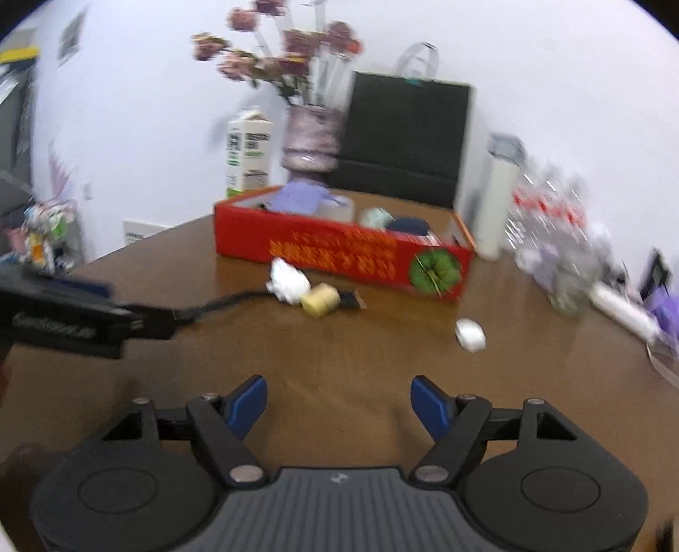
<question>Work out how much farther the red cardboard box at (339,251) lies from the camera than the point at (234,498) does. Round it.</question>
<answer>The red cardboard box at (339,251) is 31 cm farther back.</answer>
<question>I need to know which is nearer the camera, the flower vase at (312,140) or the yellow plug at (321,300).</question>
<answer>That's the yellow plug.</answer>
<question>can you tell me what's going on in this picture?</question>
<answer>a black gripper is facing a table with an open box, a vase of flowers, a dark bag, some bottles and a few small loose items, while another black device reaches in from the left.</answer>
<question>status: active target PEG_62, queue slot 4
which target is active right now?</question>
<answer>PEG_62</answer>
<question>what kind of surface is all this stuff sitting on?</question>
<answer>it's all on a smooth brown tabletop next to a white wall.</answer>
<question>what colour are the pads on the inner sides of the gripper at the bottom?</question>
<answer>they're blue.</answer>
